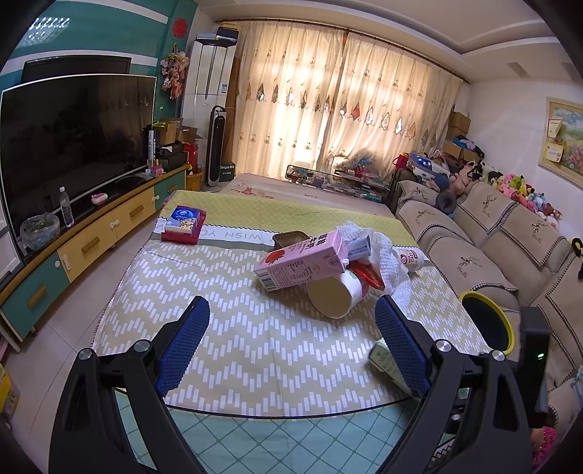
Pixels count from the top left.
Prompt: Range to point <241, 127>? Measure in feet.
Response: Looks like 8.4 ft.

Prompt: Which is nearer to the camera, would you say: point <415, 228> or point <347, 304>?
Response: The nearer one is point <347, 304>.

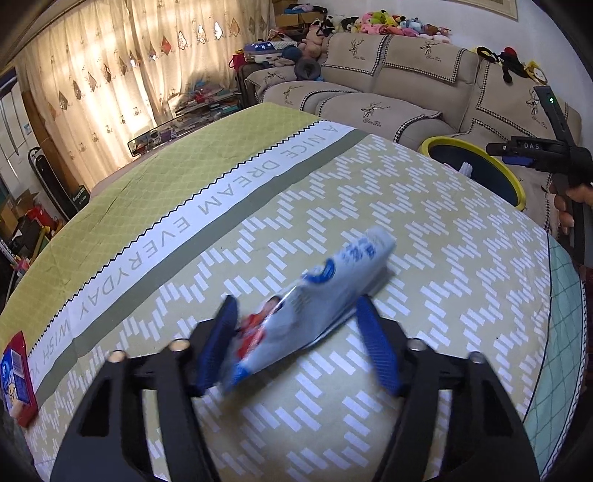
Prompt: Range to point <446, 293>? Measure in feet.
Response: Looks like 0.4 ft.

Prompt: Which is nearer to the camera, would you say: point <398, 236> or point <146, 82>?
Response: The nearer one is point <398, 236>.

